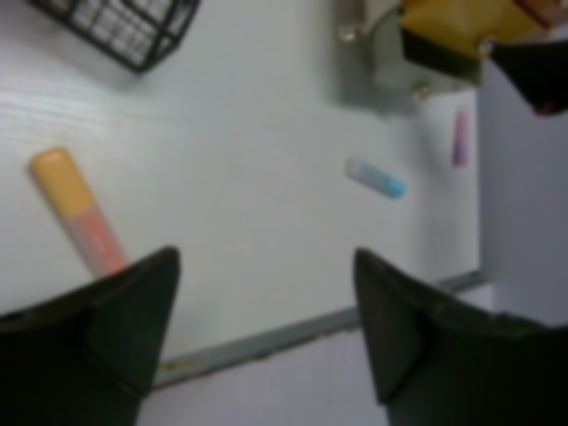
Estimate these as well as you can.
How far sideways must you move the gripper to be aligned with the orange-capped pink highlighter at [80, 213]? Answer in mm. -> Left by 128 mm.
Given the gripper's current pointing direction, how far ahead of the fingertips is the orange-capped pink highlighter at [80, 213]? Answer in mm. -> Roughly 67 mm.
